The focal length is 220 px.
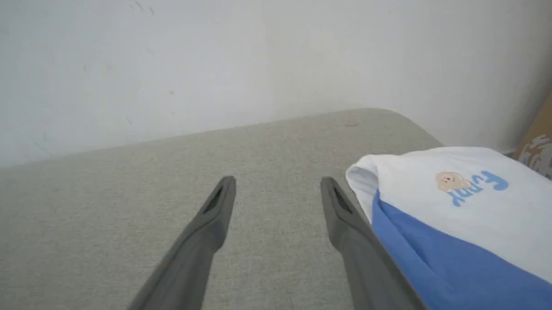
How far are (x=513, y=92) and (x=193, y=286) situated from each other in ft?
2.872

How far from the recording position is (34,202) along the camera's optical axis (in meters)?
0.283

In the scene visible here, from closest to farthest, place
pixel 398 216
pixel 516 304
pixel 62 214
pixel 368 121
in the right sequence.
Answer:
pixel 516 304 < pixel 398 216 < pixel 62 214 < pixel 368 121

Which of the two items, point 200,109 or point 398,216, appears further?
point 200,109

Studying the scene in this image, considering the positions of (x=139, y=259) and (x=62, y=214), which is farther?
(x=62, y=214)

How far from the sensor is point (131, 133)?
565 mm

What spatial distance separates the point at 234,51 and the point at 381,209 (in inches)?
16.59

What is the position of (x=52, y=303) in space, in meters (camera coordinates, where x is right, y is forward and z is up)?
(-0.182, 0.173, -0.121)

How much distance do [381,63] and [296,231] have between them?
46.8cm

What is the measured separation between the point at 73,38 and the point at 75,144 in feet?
0.917

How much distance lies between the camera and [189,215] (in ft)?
0.758

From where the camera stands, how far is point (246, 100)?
0.534 m

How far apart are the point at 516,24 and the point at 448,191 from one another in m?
0.600

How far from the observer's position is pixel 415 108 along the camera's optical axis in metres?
0.582

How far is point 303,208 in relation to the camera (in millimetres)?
223

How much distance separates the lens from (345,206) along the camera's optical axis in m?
0.090

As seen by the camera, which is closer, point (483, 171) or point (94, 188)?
point (483, 171)

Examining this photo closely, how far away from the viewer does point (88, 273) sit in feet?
0.626

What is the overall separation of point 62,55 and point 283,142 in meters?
0.496

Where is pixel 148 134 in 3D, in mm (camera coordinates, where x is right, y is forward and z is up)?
(-324, 568, 52)

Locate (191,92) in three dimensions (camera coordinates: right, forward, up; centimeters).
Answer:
(-19.3, 51.2, 14.3)

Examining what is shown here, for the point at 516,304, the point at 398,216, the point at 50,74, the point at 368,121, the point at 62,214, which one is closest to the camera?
the point at 516,304

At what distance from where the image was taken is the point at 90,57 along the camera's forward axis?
17.73 inches
